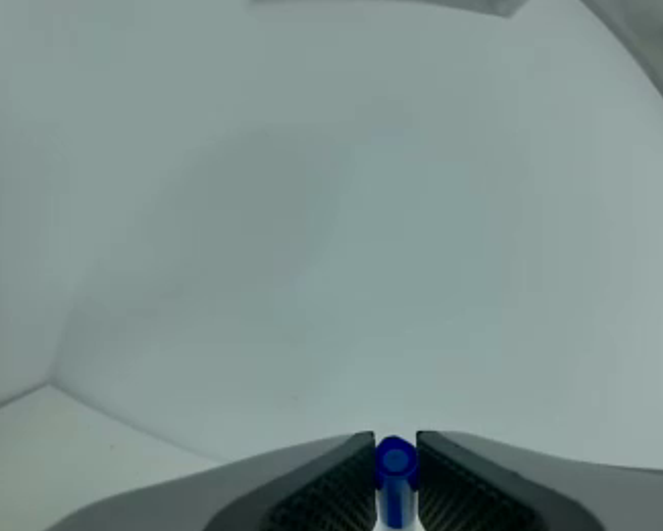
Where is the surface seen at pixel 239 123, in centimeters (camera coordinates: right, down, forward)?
(-17.1, -25.4, 54.3)

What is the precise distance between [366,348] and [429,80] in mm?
580

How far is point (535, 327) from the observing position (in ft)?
1.918

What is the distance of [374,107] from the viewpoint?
0.579 meters

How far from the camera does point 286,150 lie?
1.801 feet

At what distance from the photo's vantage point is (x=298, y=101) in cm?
56.0

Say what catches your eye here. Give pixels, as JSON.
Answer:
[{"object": "pen", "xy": [396, 515]}]

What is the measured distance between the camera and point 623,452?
0.596 m

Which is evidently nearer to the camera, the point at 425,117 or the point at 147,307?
the point at 147,307

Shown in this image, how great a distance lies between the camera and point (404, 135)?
581mm

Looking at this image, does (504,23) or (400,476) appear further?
(504,23)

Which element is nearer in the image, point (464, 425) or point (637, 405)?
point (464, 425)

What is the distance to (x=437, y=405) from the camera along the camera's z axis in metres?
0.538

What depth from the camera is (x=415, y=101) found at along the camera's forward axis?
23.35 inches

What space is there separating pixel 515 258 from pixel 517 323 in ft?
0.481

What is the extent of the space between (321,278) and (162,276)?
0.267m

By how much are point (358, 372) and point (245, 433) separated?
0.224 m

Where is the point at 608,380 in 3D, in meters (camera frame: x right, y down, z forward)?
(0.771, 0.324, 0.608)
